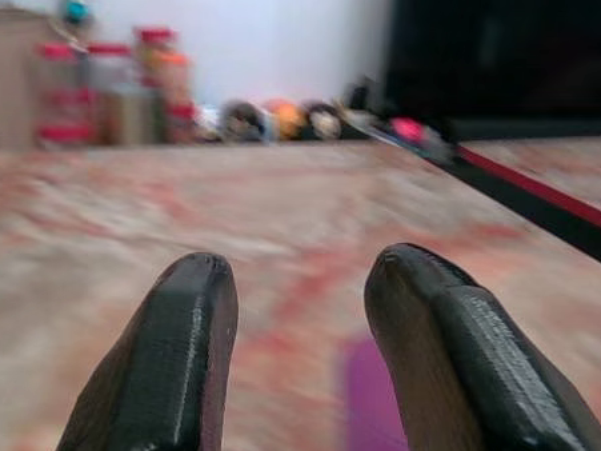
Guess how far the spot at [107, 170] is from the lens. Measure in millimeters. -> ~726 mm
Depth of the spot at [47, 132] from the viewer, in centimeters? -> ~105.7 cm
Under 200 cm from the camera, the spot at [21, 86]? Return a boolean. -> true
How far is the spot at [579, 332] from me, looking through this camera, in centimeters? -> ~38.1 cm
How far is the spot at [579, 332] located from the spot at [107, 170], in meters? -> ~0.591 m
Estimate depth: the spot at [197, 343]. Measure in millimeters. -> ~67 mm
